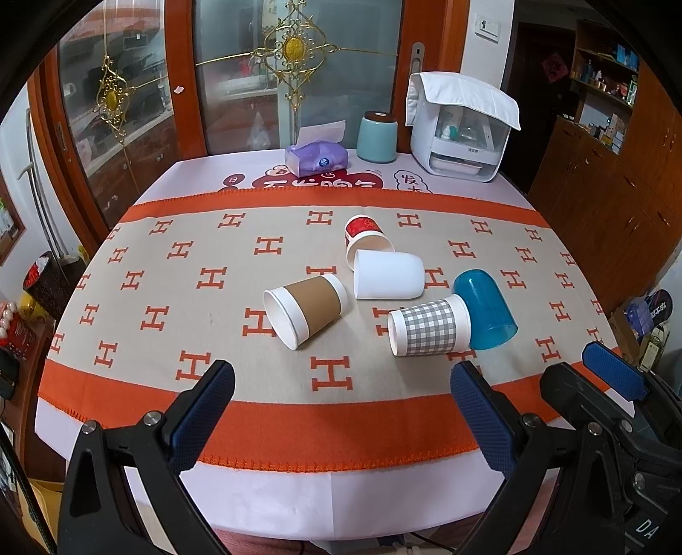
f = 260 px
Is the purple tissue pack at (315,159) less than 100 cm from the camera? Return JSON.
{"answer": true}
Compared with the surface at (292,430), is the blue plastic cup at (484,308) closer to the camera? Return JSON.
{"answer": false}
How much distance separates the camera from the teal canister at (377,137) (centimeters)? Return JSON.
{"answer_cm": 59.9}
